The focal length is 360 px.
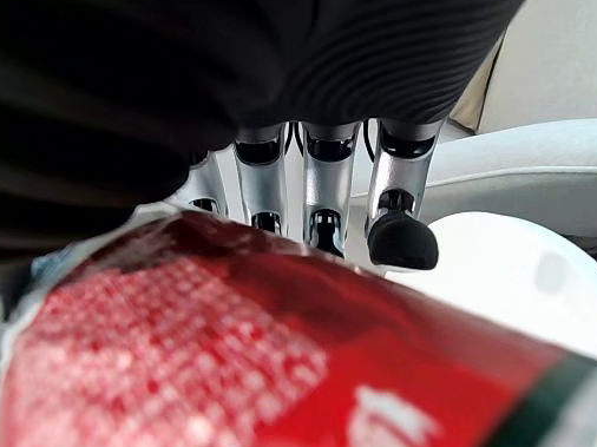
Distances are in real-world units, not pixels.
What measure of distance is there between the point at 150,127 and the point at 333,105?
0.135 ft

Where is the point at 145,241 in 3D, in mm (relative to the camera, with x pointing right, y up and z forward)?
(-36, -4, 84)

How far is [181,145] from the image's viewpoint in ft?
0.202

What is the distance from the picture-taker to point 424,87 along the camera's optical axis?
80 millimetres

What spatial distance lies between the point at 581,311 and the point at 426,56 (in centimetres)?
29.7

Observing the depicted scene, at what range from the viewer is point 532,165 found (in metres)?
0.382

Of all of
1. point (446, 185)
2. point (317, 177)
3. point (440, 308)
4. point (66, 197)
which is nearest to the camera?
point (66, 197)

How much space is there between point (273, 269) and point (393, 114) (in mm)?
52

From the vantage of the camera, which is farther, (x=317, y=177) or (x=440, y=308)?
(x=317, y=177)

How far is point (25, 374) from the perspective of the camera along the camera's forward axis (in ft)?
0.206

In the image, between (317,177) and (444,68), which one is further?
(317,177)

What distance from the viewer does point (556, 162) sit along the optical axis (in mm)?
365

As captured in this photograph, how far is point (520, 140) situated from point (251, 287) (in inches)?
16.57

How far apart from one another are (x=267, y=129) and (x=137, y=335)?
10.3cm

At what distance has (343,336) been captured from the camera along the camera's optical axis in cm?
5.9

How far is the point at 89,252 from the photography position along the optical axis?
8.0 cm

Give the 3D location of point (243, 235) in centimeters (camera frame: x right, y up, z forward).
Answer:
(-1.4, -0.3, 9.1)

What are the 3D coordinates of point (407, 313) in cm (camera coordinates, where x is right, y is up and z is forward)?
(2.1, -1.8, 6.8)

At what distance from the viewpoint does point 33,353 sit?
0.064 meters

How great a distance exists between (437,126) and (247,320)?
9.2 cm

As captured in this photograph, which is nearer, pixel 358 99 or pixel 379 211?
pixel 358 99

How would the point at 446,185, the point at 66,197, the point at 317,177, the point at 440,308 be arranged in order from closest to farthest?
the point at 66,197 → the point at 440,308 → the point at 317,177 → the point at 446,185

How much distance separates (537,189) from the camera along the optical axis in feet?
1.300
